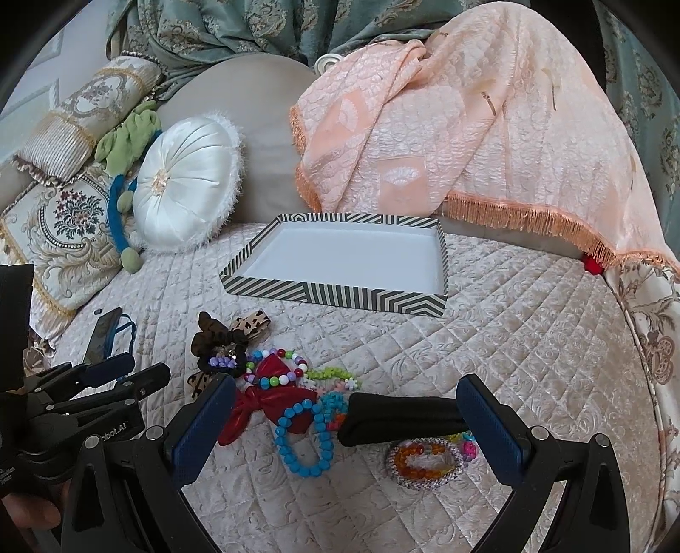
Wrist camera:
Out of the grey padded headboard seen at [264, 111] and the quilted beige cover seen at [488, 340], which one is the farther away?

The grey padded headboard

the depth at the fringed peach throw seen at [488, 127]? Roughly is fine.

Approximately 34 centimeters

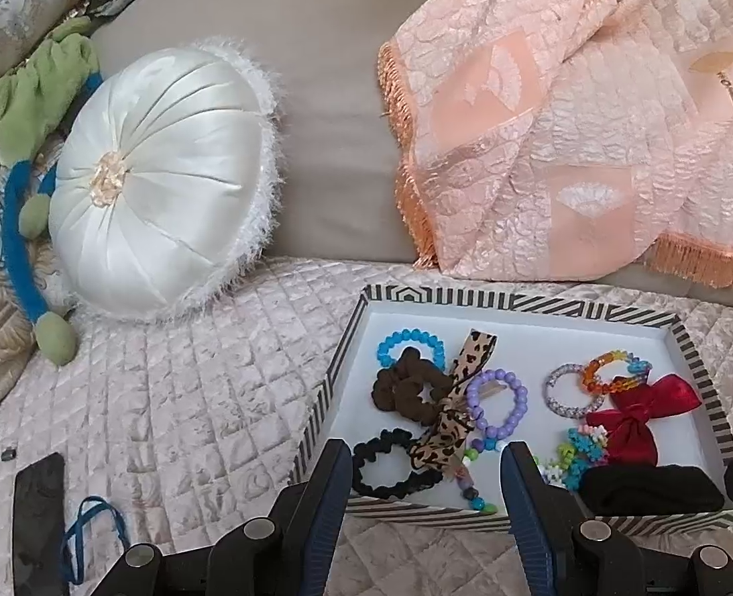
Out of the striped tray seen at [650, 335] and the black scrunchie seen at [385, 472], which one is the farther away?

The striped tray

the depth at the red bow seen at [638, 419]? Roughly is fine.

Approximately 26 centimeters

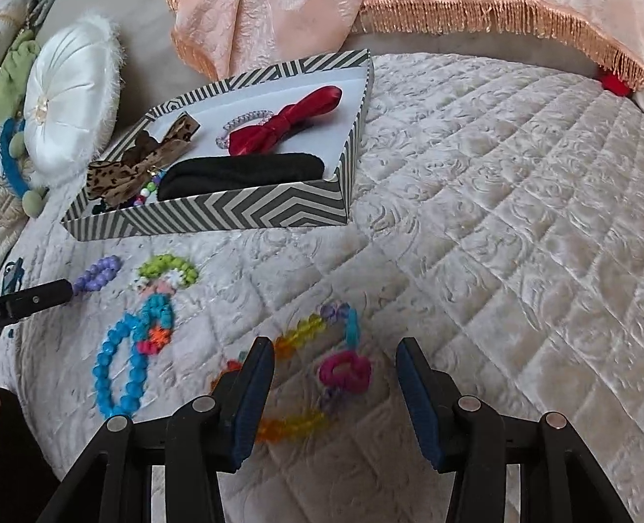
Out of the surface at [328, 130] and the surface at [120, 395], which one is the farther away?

The surface at [328, 130]

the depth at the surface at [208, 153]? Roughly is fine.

Approximately 28 centimeters

